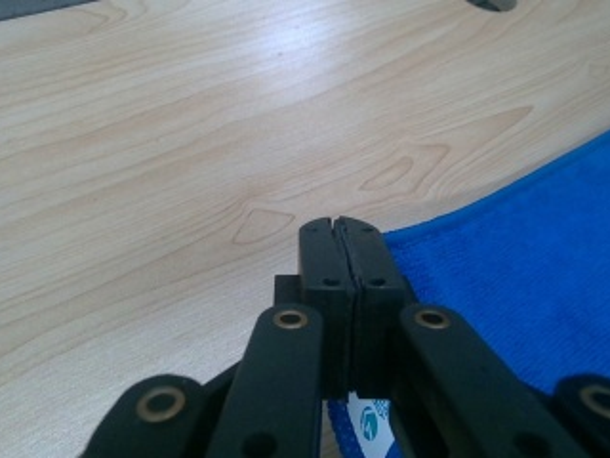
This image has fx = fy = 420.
The distance between the camera and pixel (12, 222) comes out to 0.172 m.
Judging by eye, pixel (580, 81) is 0.278 m from the camera.
A straight line from pixel (580, 81) to pixel (519, 220) would be 0.138 m long.
Pixel (315, 367) appears at a camera distance of 0.061 m.
Of pixel (519, 220) and pixel (586, 46), the one farther from the camera is pixel (586, 46).
